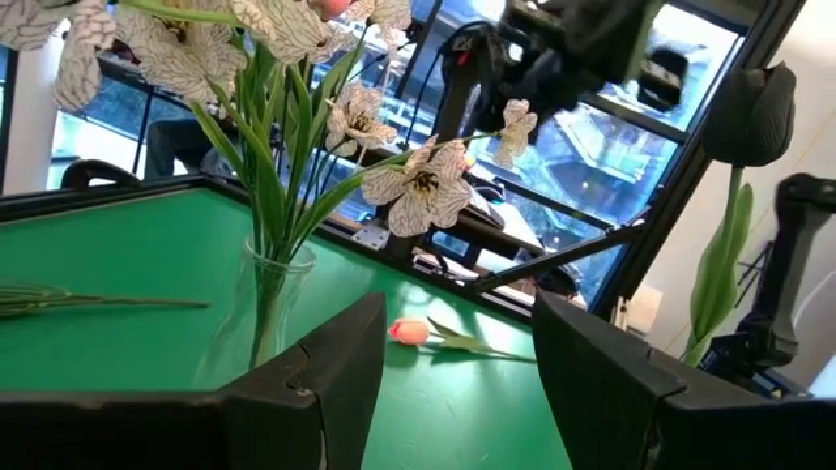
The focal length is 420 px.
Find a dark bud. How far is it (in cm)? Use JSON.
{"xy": [750, 122], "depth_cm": 18.8}
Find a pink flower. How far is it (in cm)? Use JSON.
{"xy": [410, 328], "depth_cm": 52.1}
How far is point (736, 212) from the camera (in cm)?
21.7
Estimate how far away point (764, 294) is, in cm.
70.1
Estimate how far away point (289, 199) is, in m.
0.236
